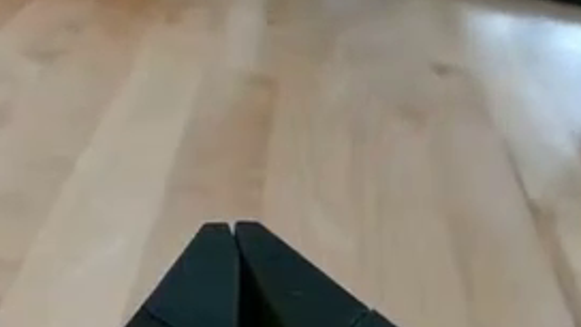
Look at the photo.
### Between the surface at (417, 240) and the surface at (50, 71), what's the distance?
Roughly 23.2 cm

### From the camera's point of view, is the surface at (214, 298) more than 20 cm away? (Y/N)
N

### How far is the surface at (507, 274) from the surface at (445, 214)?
Roughly 4.5 cm

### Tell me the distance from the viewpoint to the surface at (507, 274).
Roughly 34.1 cm

